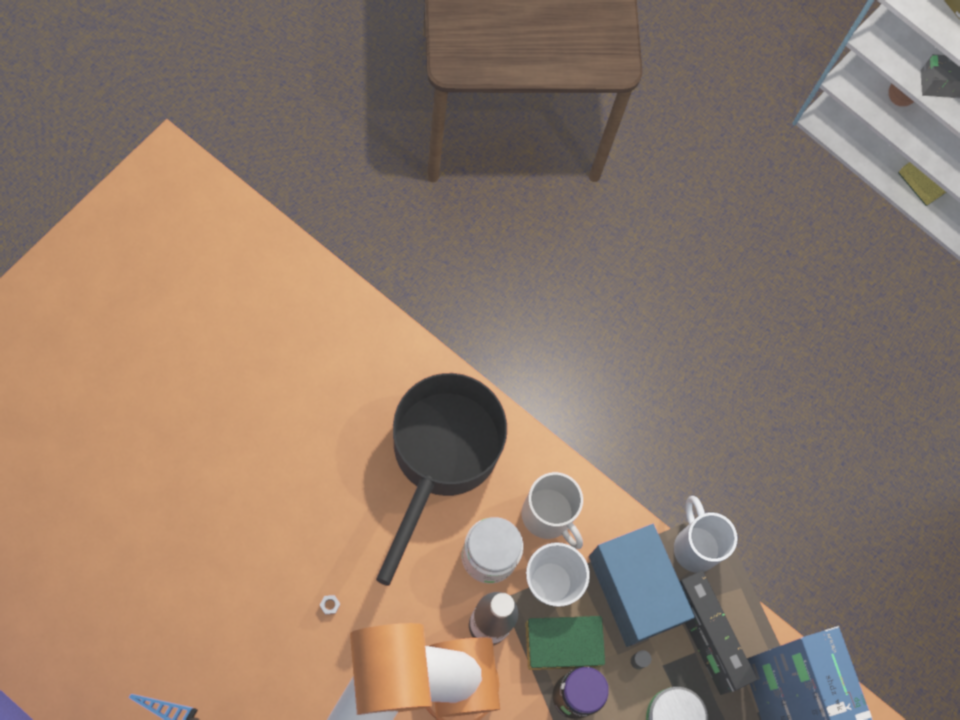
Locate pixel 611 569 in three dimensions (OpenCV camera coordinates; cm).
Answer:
(18.9, 30.1, 195.8)

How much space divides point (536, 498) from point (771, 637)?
0.41m

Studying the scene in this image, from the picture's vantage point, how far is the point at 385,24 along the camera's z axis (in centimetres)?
328.7

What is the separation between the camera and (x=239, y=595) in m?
2.00

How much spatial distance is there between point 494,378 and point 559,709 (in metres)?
1.17

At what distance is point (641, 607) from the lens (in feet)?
6.38

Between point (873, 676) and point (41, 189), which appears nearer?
point (873, 676)

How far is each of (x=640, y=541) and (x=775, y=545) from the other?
3.548 ft

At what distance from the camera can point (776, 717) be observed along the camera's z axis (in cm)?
193.3

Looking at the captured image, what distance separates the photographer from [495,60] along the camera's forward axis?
108.55 inches

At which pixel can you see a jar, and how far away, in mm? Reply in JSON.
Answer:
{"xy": [492, 550], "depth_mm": 1949}

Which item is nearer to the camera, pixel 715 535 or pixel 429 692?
pixel 429 692

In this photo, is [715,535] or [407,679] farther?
[715,535]

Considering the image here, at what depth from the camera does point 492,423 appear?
211.0 cm

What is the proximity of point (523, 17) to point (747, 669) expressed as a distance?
1.46m

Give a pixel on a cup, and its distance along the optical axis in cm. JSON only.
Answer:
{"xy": [557, 574], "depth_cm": 204.6}

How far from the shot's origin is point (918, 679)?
9.510ft

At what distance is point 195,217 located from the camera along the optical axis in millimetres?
2182

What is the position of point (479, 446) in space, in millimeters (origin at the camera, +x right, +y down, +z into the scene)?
(-1, 133, 2097)
